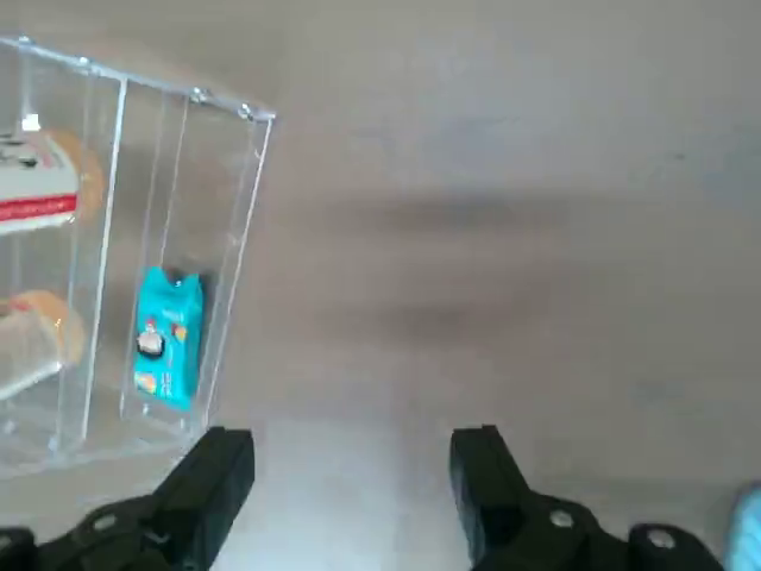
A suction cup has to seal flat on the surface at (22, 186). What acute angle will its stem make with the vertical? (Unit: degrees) 85
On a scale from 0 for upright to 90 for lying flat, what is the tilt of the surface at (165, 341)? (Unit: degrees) 86
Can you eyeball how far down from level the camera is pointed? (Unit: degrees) 71
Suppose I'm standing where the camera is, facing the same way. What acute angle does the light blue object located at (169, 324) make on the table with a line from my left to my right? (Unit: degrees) 78
